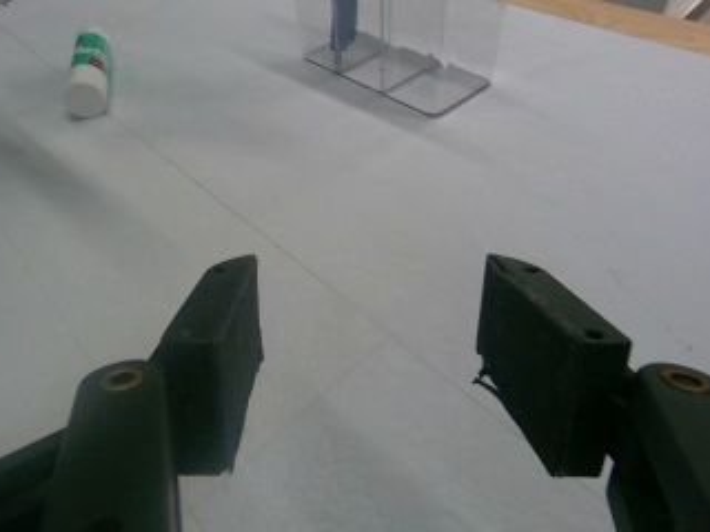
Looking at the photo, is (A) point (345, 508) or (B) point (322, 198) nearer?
(A) point (345, 508)

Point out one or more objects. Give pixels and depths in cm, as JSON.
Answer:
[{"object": "green label", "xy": [89, 45], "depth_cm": 33.2}]

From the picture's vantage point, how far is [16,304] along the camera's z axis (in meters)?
0.21

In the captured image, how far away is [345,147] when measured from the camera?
0.27m

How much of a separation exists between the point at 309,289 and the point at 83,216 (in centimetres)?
13.4

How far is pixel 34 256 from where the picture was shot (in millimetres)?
227

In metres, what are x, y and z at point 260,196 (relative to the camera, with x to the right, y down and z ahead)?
(-0.049, -0.036, 0.248)

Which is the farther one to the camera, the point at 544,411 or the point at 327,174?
the point at 327,174

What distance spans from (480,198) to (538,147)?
5.5 centimetres

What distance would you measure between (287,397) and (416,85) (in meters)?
0.20

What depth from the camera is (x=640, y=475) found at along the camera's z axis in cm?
6.7

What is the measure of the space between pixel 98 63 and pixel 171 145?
0.327ft

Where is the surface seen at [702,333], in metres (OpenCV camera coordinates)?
(0.129, 0.025, 0.186)

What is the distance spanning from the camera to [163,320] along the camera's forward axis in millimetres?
198

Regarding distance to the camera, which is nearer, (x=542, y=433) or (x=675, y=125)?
(x=542, y=433)

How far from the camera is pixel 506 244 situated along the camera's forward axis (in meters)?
0.22

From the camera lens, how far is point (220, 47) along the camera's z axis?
369 mm

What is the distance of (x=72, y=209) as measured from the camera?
249 millimetres
